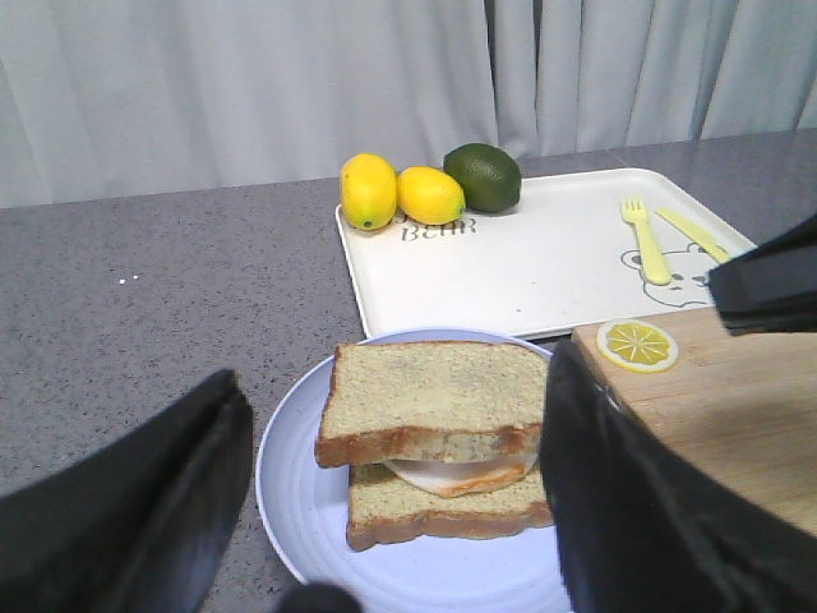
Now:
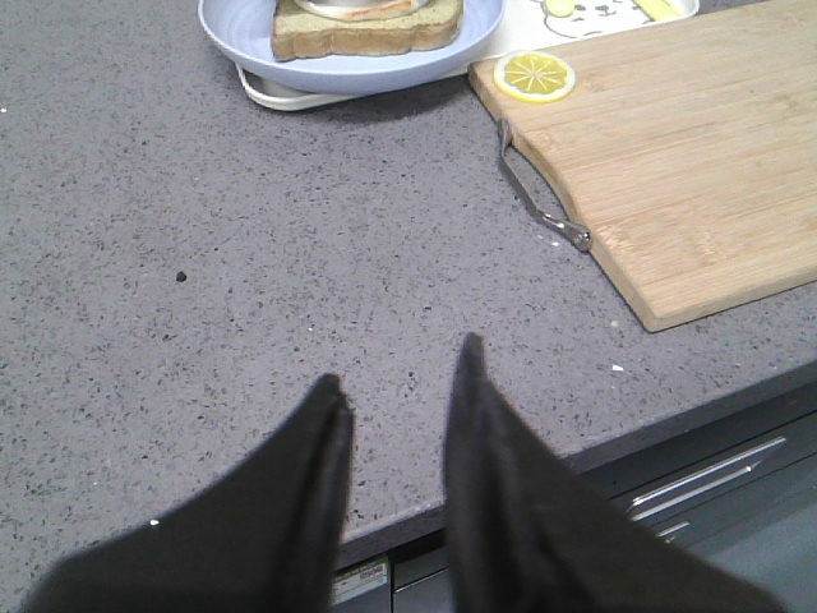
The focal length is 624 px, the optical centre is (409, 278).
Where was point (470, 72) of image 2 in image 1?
[572, 335]
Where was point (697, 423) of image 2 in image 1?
out of view
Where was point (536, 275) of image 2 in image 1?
hidden
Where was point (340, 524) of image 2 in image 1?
on the gripper
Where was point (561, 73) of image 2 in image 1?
[663, 344]
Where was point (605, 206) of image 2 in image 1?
hidden
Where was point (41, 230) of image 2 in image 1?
hidden
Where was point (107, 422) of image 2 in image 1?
out of view
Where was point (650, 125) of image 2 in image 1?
[759, 406]
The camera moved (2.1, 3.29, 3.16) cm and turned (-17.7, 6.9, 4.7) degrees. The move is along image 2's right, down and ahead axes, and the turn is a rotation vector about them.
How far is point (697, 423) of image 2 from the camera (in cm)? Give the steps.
In image 1: out of view, so can't triangulate
Depth: about 32.6 cm
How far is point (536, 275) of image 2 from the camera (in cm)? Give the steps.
In image 1: hidden, so can't triangulate
Depth: about 35.4 cm
